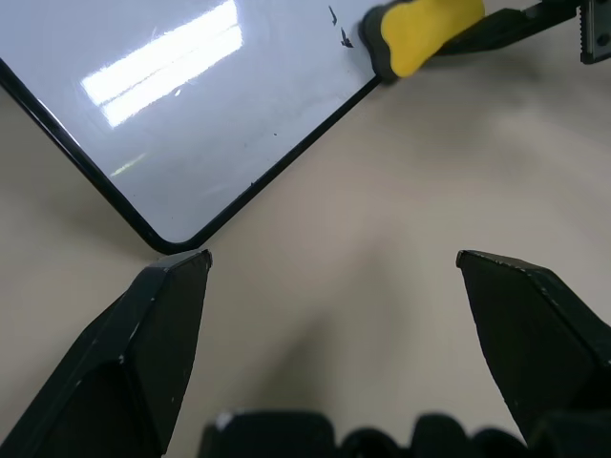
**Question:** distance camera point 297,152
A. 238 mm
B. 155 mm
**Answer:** B.

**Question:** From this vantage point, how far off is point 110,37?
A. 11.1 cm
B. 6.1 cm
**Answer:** A.

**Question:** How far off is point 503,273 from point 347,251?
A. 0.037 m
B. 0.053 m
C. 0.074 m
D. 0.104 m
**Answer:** C.

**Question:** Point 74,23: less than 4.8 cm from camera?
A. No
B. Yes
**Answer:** A.

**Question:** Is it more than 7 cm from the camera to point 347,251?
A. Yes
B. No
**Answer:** A.

